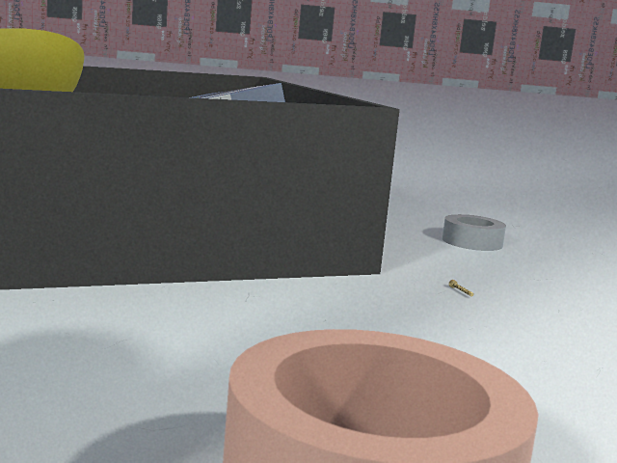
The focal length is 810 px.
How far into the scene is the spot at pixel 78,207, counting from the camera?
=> 491 mm
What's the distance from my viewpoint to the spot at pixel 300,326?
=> 473 mm
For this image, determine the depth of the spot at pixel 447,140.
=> 1453 mm
